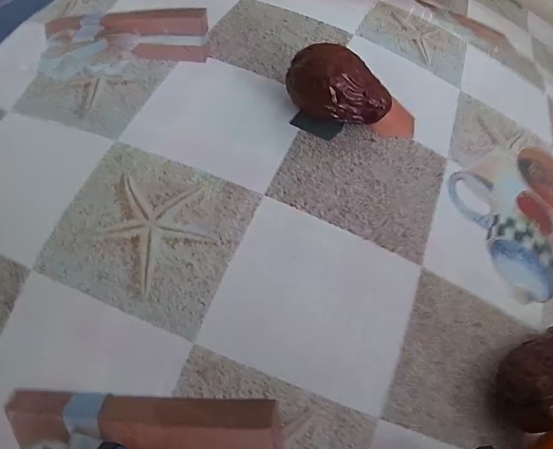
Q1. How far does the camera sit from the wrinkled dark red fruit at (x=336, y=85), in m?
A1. 0.150 meters

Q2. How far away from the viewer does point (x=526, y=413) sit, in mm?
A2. 106 millimeters

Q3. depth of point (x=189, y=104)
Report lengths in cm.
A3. 16.6 centimeters

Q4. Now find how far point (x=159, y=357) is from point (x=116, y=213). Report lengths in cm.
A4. 5.5 centimeters

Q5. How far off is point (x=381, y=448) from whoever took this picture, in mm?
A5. 111 millimeters

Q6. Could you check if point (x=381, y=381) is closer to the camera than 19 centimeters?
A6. yes

